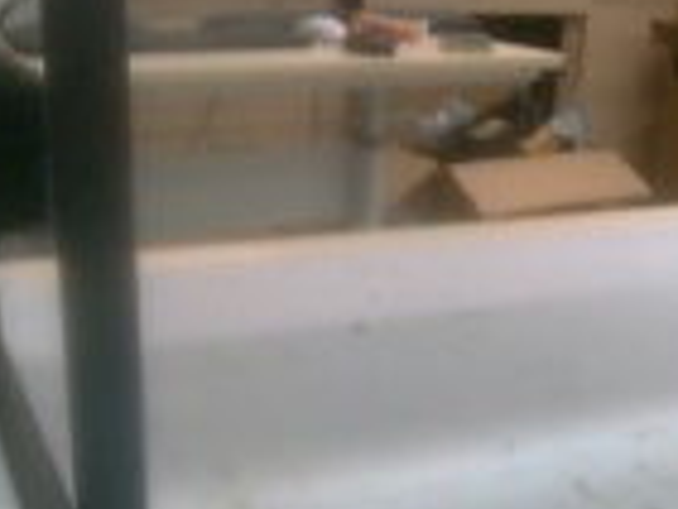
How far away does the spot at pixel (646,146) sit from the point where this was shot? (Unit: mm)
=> Roughly 2983 millimetres.
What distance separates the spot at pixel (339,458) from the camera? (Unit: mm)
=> Somewhere near 282 millimetres.
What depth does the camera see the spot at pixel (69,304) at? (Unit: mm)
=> About 158 millimetres from the camera.
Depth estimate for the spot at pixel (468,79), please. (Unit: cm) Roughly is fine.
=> 155 centimetres or so.
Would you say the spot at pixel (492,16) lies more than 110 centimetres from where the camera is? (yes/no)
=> Yes
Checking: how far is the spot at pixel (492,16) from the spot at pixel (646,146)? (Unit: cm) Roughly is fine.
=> Best guess: 61 centimetres.
